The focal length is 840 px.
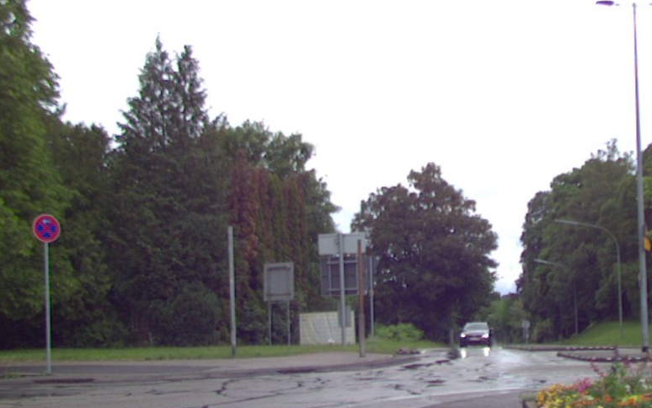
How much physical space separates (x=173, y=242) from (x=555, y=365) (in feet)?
63.8

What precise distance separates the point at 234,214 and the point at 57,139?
7944mm

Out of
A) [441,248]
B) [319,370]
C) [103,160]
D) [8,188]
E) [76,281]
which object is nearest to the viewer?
[319,370]

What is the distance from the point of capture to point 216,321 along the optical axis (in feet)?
116

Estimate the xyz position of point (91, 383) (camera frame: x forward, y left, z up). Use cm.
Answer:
(1740, 477, -359)

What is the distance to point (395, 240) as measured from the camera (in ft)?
250

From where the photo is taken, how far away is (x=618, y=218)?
205 feet

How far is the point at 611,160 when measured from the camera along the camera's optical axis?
77.5 meters

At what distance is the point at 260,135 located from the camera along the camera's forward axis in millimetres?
53586

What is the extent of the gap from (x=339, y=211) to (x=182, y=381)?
36.4 metres

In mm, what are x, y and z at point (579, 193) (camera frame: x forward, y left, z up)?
(78660, -24142, 961)

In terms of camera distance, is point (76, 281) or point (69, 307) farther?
point (69, 307)

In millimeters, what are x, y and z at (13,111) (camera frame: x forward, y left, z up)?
(26242, 9209, 2583)

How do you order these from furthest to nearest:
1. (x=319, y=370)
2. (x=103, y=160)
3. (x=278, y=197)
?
(x=278, y=197) → (x=103, y=160) → (x=319, y=370)

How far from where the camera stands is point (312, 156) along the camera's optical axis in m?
55.9

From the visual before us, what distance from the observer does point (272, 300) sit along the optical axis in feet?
114

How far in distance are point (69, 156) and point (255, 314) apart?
10.3m

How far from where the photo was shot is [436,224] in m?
76.1

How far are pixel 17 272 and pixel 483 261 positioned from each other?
56.1m

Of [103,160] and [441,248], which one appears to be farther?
[441,248]

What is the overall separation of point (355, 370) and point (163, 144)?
20576 mm

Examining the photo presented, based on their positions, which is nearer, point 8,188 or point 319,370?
point 319,370

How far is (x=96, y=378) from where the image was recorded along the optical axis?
1763cm
